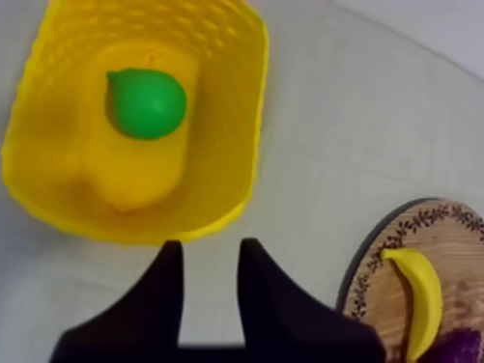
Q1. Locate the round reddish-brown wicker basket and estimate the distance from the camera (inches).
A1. not in this picture

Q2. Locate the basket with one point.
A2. [36, 154]

